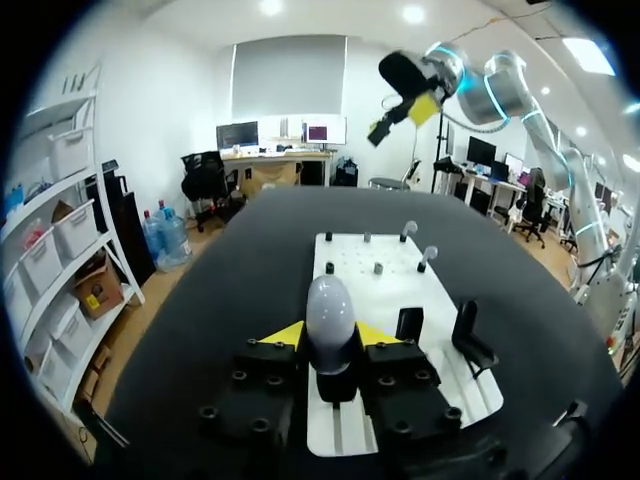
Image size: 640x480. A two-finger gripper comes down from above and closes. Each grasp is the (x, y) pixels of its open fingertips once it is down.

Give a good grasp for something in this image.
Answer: [[413, 262], [437, 267]]

